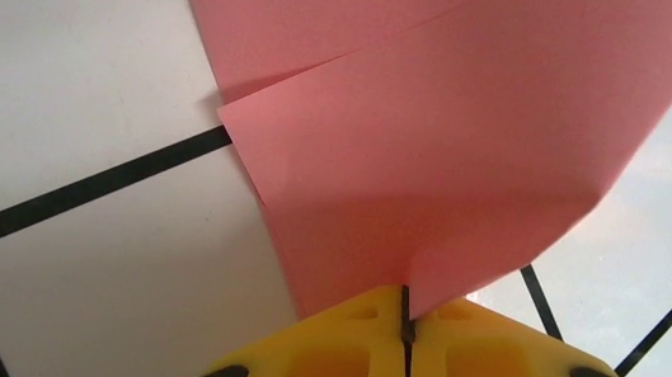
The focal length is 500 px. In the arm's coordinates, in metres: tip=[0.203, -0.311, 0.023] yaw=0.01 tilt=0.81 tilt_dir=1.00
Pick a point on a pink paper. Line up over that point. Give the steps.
Pink paper: at (427, 158)
Going straight down, the gripper lands at: (372, 300)
Gap right in the image ≈ 0.004 m
Gap up in the image ≈ 0.030 m
Image right, in the arm's axes = (cos(yaw), sin(yaw)) = (cos(0.01), sin(0.01)) = (1.000, 0.010)
Image up, in the arm's axes = (-sin(yaw), cos(yaw)) = (-0.010, 1.000)
Move = gap right × image right + gap up × image up = 0.004 × (1.000, 0.010) + 0.030 × (-0.010, 1.000) = (0.004, 0.030) m
Target = tip + move = (0.203, -0.311) + (0.004, 0.030) = (0.207, -0.281) m
Distance to move = √(0.004² + 0.030²) = 0.030 m
Lined up before the move (within 0.02 m)? 0.030 ≥ 0.02, so no
